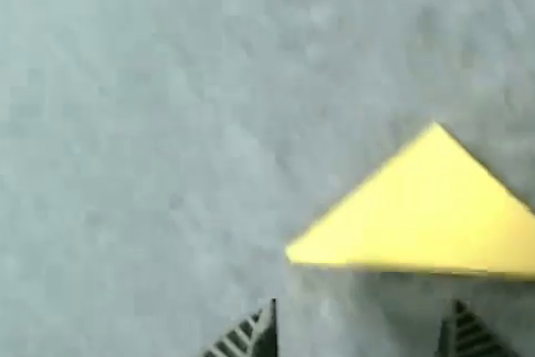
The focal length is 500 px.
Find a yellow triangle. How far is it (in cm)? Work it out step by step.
Pixel: (444, 212)
Opposite edges: (440, 275), (449, 134)
Size in the image = sqrt((449 - 440)^2 + (275 - 134)^2) = 141 px
Physical size: about 4.0 cm
Distance from the camera = focal length * physical size / size in the image = 500 * 4.0 / 141 = 14.2 cm
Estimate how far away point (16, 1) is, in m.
0.251
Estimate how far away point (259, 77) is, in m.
0.187
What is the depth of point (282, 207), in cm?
17.1
